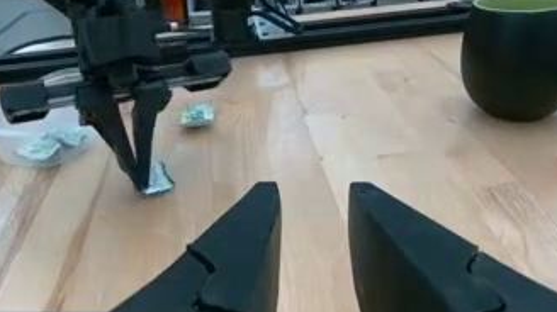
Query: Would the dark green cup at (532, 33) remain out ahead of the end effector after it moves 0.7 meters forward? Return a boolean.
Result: False
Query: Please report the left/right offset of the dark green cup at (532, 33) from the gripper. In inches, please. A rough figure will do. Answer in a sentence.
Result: Lining my fingers up with the dark green cup at (532, 33) takes a sideways move of 9 inches right.
